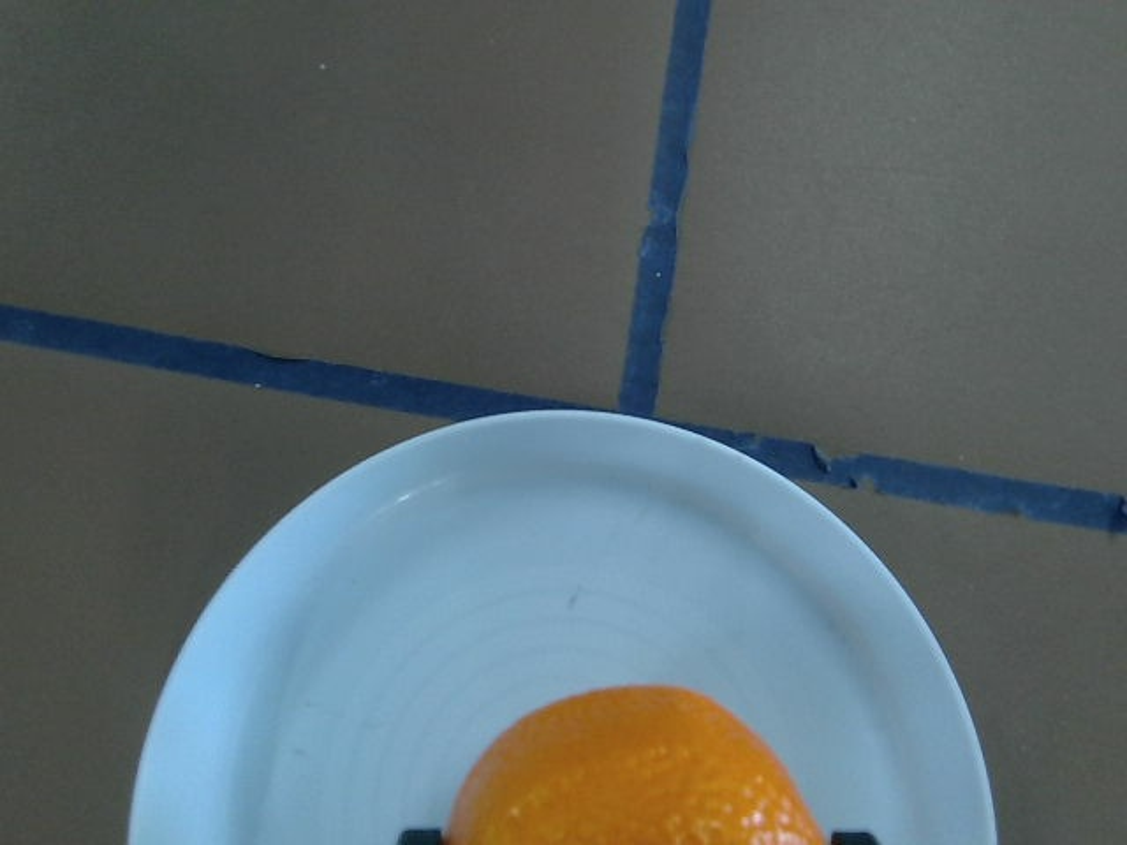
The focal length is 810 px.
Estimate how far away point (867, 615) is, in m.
0.202
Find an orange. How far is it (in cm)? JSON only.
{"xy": [636, 777], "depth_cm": 13.9}
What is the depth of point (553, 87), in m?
0.244
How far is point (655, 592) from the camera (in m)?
0.211
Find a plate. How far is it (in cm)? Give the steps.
Position in the image: (439, 580)
Endpoints: (194, 628), (927, 628)
Apparent span = 927 − 194 = 733 px
Real span ≈ 18.1 cm
Distance from the camera = focal length × real span / apparent span = 810 × 18.1 / 733 = 20.0 cm
